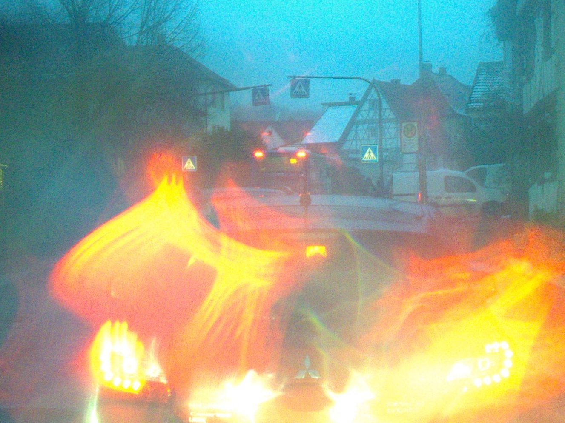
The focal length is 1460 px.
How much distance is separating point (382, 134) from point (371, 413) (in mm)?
58482

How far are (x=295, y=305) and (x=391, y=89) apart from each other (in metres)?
58.5

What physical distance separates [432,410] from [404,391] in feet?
0.38

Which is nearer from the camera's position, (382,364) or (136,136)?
(382,364)

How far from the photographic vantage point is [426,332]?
16.1ft

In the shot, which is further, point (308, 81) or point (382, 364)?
point (308, 81)

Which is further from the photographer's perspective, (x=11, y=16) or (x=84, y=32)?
(x=84, y=32)

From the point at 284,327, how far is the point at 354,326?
0.83ft

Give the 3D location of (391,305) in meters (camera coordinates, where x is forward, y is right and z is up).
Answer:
(5.12, 0.38, -0.33)

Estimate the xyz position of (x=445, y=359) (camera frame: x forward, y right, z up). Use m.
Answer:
(4.94, 0.55, -0.50)

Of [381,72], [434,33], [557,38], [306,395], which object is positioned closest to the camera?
[306,395]

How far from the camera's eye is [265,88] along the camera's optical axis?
70.5 meters

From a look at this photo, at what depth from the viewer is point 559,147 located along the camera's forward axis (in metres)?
27.0

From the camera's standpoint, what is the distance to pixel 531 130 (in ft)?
110

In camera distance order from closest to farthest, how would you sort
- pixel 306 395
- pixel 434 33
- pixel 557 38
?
pixel 306 395 → pixel 557 38 → pixel 434 33

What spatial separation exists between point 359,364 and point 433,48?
29162mm

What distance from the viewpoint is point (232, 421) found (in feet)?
16.0

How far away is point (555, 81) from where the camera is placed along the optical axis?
91.5 feet

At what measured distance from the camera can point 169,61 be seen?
1881 inches

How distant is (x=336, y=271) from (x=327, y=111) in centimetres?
5829

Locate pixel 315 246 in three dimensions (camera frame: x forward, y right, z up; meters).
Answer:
(5.11, 0.11, -0.12)

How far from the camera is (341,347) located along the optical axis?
4.91 meters

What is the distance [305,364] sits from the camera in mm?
4928
